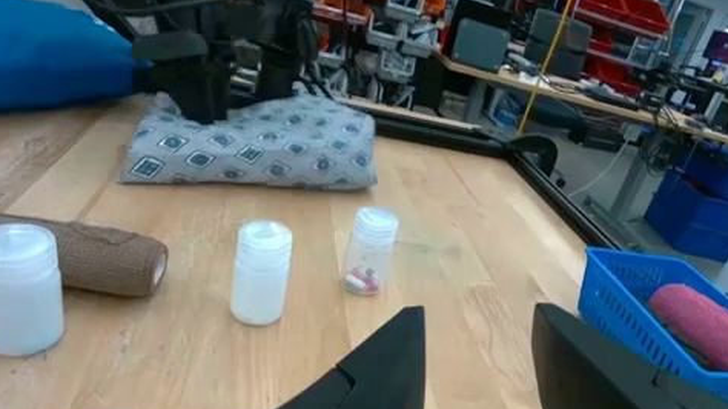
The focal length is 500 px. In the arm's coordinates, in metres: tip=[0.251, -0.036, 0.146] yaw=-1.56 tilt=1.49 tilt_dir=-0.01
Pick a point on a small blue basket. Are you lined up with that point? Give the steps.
Small blue basket: at (630, 269)
Spot straight below the gripper: below the image
Error right in the image ≈ 0.204 m
Error up in the image ≈ 0.298 m
Image right, in the arm's axes = (cos(yaw), sin(yaw)) = (cos(-1.56), sin(-1.56)) = (0.011, -1.000)
Image up, in the arm's axes = (-sin(yaw), cos(yaw)) = (1.000, 0.011)
Move = error right · image right + error up · image up = 0.204 · (0.011, -1.000) + 0.298 · (1.000, 0.011) = (0.300, -0.201) m
Goal = tip + move = (0.251, -0.036) + (0.300, -0.201) = (0.551, -0.237) m
Distance to move = √(0.300² + (-0.201)²) = 0.361 m
Lined up (within 0.02 m)? 0.361 ≥ 0.02, so no
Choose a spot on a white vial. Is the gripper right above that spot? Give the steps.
White vial: at (13, 249)
Spot straight below the gripper: below the image
Error right in the image ≈ -0.193 m
Error up in the image ≈ 0.119 m
Image right, in the arm's axes = (cos(yaw), sin(yaw)) = (cos(-1.56), sin(-1.56)) = (0.011, -1.000)
Image up, in the arm's axes = (-sin(yaw), cos(yaw)) = (1.000, 0.011)
Move = error right · image right + error up · image up = -0.193 · (0.011, -1.000) + 0.119 · (1.000, 0.011) = (0.117, 0.194) m
Goal = tip + move = (0.251, -0.036) + (0.117, 0.194) = (0.368, 0.158) m
Distance to move = √(0.117² + 0.194²) = 0.227 m
Lined up (within 0.02 m)? 0.227 ≥ 0.02, so no
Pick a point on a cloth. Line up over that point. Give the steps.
Cloth: at (292, 142)
Spot straight below the gripper: below the image
Error right in the image ≈ -0.124 m
Error up in the image ≈ 0.382 m
Image right, in the arm's axes = (cos(yaw), sin(yaw)) = (cos(-1.56), sin(-1.56)) = (0.011, -1.000)
Image up, in the arm's axes = (-sin(yaw), cos(yaw)) = (1.000, 0.011)
Move = error right · image right + error up · image up = -0.124 · (0.011, -1.000) + 0.382 · (1.000, 0.011) = (0.381, 0.128) m
Goal = tip + move = (0.251, -0.036) + (0.381, 0.128) = (0.632, 0.092) m
Distance to move = √(0.381² + 0.128²) = 0.402 m
Lined up already (within 0.02 m)? 0.402 ≥ 0.02, so no
